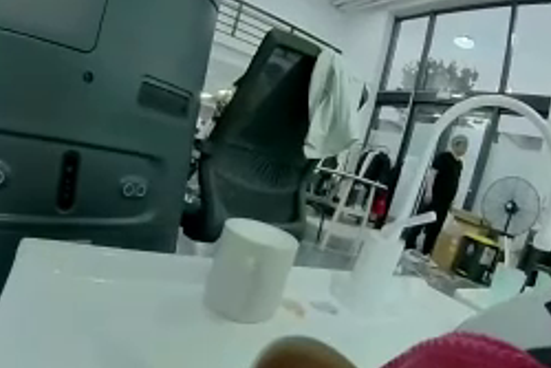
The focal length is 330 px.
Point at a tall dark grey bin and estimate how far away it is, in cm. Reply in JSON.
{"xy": [51, 111], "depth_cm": 42.3}
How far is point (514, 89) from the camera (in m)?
3.749
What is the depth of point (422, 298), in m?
0.575
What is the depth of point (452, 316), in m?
0.533
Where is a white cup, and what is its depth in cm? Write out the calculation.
Location: (250, 269)
Opposite edges: (213, 261), (284, 284)
Apparent size = sqrt((284 - 213)^2 + (284 - 261)^2) = 75 px
Physical size ≈ 7.8 cm
Distance = focal length * physical size / apparent size = 330 * 7.8 / 75 = 34.3 cm
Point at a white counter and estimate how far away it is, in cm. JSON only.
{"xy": [87, 318], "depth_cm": 26.0}
